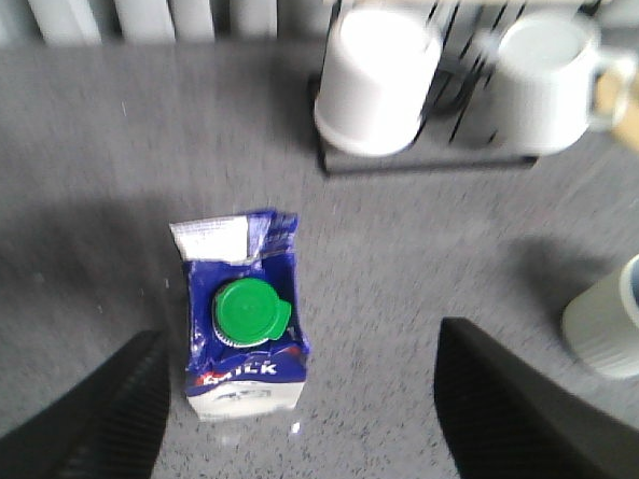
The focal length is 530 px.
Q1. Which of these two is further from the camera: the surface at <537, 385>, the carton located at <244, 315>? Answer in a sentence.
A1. Comparing the carton located at <244, 315> and the surface at <537, 385>, the more distant object is the carton located at <244, 315>.

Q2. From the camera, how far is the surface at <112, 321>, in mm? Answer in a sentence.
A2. The surface at <112, 321> has a depth from the camera of 437 mm.

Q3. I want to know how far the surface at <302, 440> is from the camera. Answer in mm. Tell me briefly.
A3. The surface at <302, 440> is at a depth of 416 mm.

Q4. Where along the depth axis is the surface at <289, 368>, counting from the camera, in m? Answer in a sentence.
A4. The z-distance from the camera to the surface at <289, 368> is 0.309 m.

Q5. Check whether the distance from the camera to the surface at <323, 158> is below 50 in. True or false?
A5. True.

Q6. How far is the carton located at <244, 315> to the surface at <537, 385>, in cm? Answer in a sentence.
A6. The surface at <537, 385> lies at a distance from the carton located at <244, 315> of about 18.3 cm.

